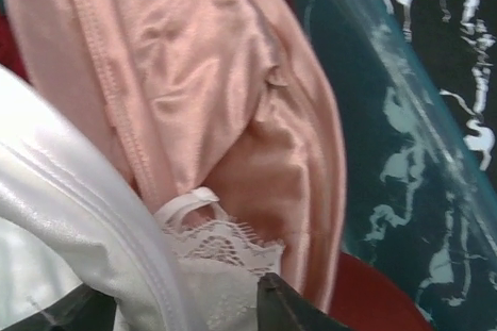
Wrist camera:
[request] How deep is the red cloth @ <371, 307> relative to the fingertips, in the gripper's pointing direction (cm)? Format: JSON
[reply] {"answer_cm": 3.1}
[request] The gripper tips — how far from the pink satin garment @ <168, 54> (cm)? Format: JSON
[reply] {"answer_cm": 11.2}
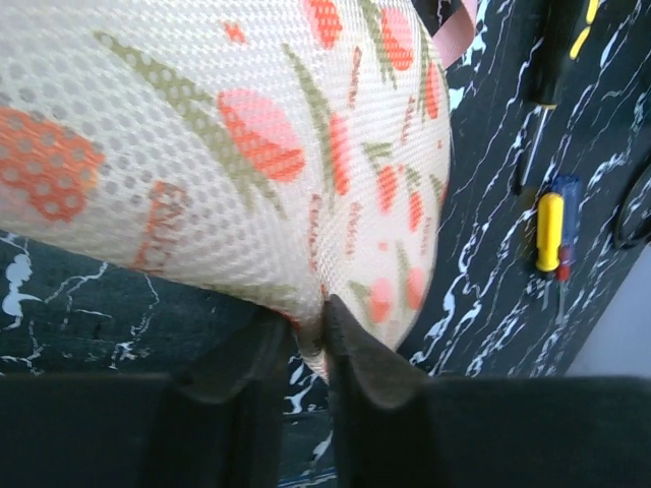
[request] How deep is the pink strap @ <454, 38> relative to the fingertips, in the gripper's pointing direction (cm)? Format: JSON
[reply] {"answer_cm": 16.0}
